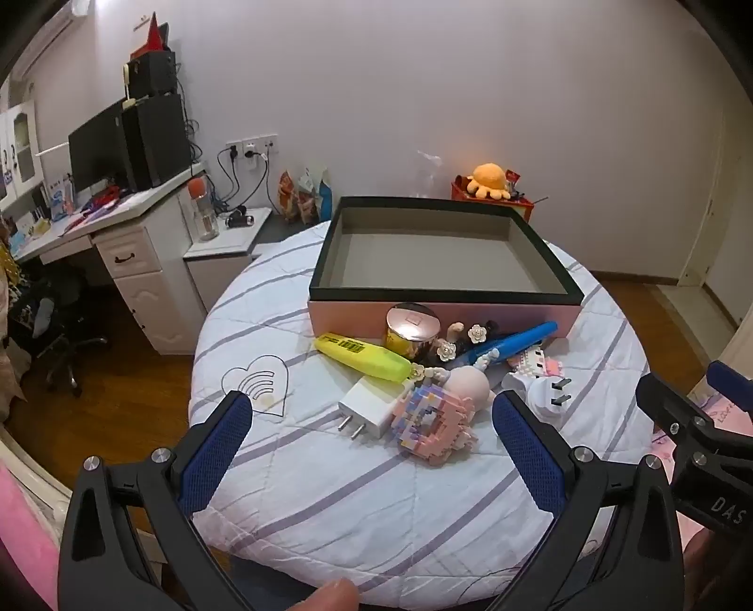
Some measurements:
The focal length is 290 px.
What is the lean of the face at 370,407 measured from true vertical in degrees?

approximately 88 degrees

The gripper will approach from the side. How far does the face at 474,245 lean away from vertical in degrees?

approximately 88 degrees

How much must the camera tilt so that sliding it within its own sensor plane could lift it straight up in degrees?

approximately 41 degrees

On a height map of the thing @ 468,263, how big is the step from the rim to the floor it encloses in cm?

approximately 5.2 cm

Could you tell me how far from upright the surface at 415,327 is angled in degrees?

approximately 83 degrees

